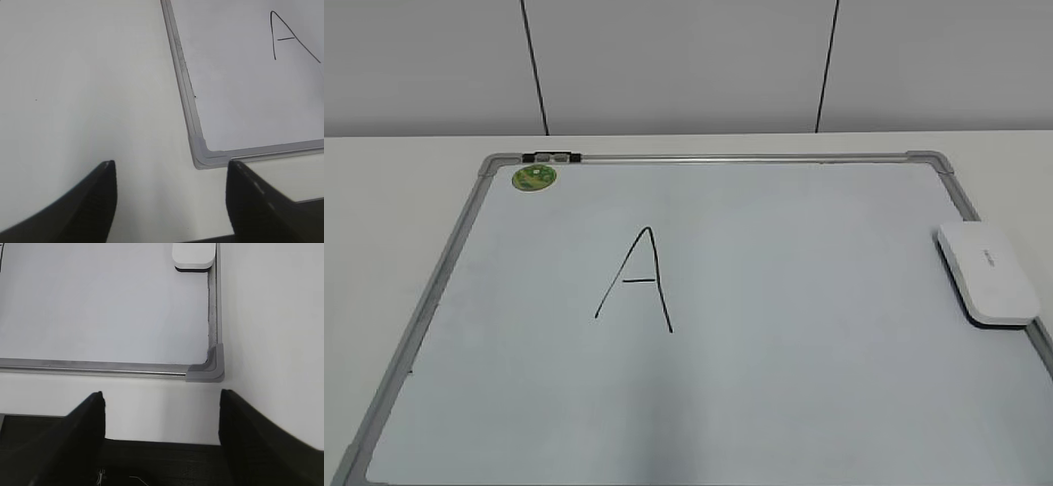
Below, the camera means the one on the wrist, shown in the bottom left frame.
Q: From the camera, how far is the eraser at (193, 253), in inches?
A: 14.1
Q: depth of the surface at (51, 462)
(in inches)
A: 2.6
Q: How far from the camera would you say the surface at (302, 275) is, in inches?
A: 13.8
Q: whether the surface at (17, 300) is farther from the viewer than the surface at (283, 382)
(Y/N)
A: Y
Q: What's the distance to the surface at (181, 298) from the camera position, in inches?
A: 13.7
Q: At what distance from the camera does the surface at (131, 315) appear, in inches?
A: 13.7
